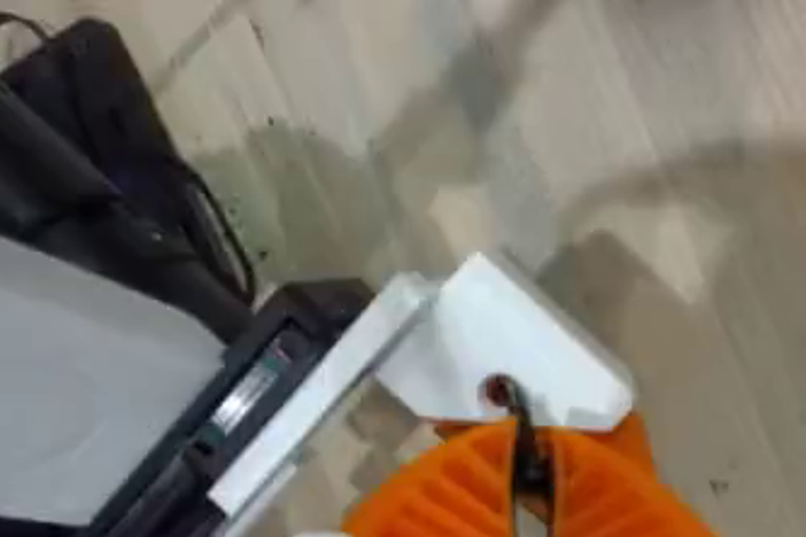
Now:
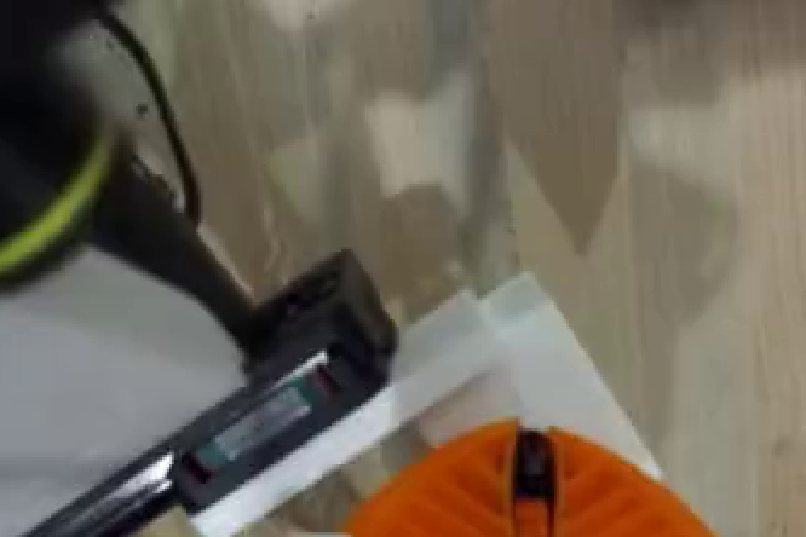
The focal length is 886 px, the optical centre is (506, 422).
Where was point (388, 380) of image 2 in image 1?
[335, 342]
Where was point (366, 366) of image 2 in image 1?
[319, 334]
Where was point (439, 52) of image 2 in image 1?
[478, 136]
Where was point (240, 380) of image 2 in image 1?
[220, 363]
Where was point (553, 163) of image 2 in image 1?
[599, 201]
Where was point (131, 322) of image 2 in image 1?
[76, 290]
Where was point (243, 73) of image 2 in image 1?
[330, 202]
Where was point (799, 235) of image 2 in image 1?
out of view
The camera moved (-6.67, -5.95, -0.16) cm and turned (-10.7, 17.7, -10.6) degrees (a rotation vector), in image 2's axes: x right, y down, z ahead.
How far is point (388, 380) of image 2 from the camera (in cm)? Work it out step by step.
Match in image 1: (335, 342)
Lens distortion: small
Without the rotation = (335, 342) rotated by (10.7, -17.7, 10.6) degrees = (48, 86)
Parallax in x = 48 - 388 = -340 px
Pixels from centre = 48 - 506 = -458 px
Depth = (focal length * move right - pixels from centre * move ahead) / parallax = (886 * (-6.67) - (-458) * (-0.16)) / (-340) = (-5909.62 - 73.28) / (-340) = -5982.9 / (-340) = 17.6 cm
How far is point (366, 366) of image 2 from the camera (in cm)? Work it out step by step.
Match in image 1: (319, 334)
Lens distortion: small
Without the rotation = (319, 334) rotated by (10.7, -17.7, 10.6) degrees = (28, 71)
Parallax in x = 28 - 366 = -338 px
Pixels from centre = 28 - 506 = -478 px
Depth = (focal length * move right - pixels from centre * move ahead) / parallax = (886 * (-6.67) - (-478) * (-0.16)) / (-338) = (-5909.62 - 76.48) / (-338) = -5986.1 / (-338) = 17.7 cm
